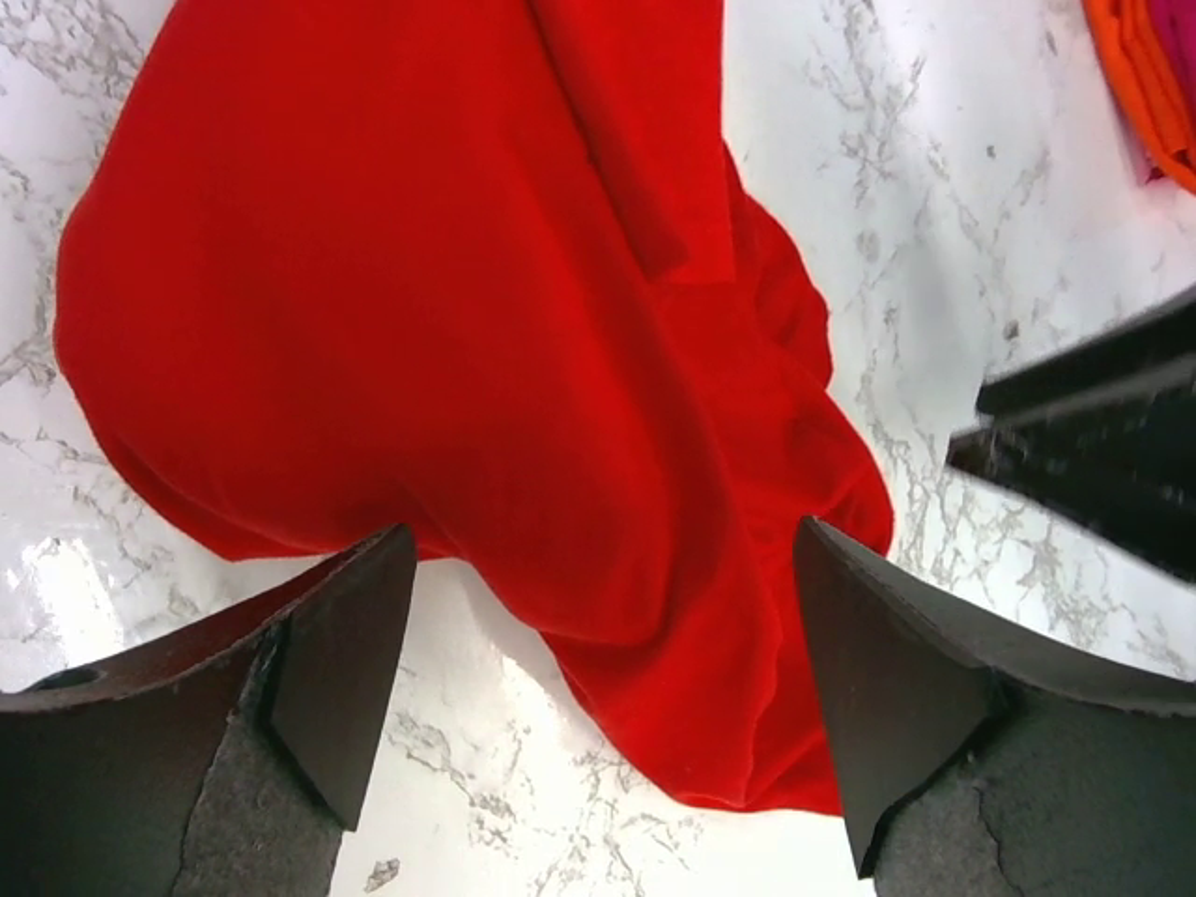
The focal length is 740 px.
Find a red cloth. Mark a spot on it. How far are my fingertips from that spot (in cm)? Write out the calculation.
Where the fingertips would meet: at (600, 542), depth ≈ 14.9 cm
Red cloth: at (430, 266), depth ≈ 15.4 cm
Ahead = object depth - fingertip depth = 15.4 - 14.9 = 0.5 cm
Right of the fingertips ≈ -3.6 cm
Down from the fingertips ≈ -5.7 cm
Distance = sqrt(ahead^2 + right^2 + down^2) = sqrt(0.5^2 + (-3.6)^2 + (-5.7)^2) = 6.8 cm
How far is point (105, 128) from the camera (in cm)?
18.2
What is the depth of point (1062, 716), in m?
0.061
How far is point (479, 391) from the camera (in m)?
0.156
